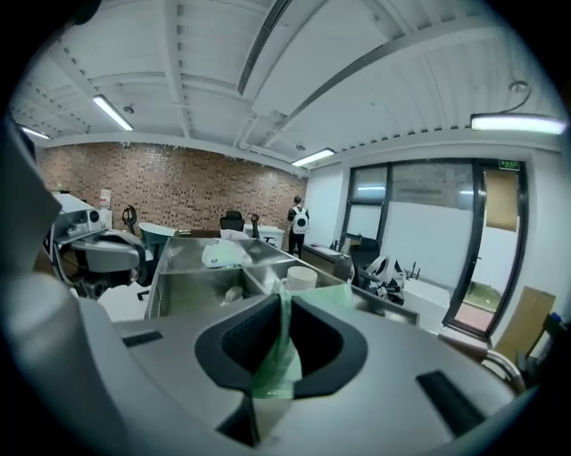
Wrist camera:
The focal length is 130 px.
Along the viewing direction, how far away is point column 258, row 134 in m? Format: JSON -> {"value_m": 2.69}
For this image, determine the depth of point column 262, row 204. Use m. Format: JSON -> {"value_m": 3.74}
Am I right that point column 356, row 237 is closer to the camera than point column 224, row 232, or not? Format: JSON -> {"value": false}
